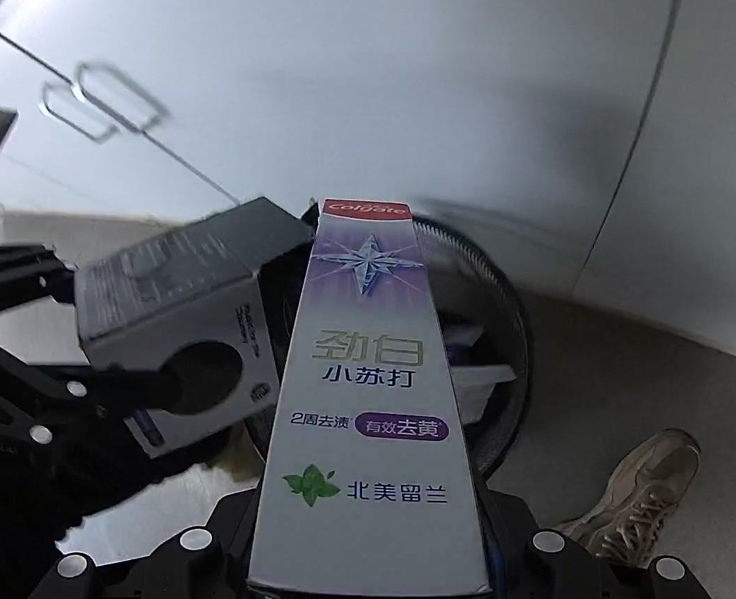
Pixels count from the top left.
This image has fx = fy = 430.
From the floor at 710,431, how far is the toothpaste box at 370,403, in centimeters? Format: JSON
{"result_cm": 54.6}
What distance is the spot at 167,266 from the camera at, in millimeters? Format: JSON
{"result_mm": 188}
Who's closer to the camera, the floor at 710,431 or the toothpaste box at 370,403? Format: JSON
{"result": "toothpaste box"}
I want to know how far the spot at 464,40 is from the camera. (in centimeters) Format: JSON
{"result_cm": 14.8}
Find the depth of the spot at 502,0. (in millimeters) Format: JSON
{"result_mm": 118}
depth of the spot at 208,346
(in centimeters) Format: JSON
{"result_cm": 18.5}
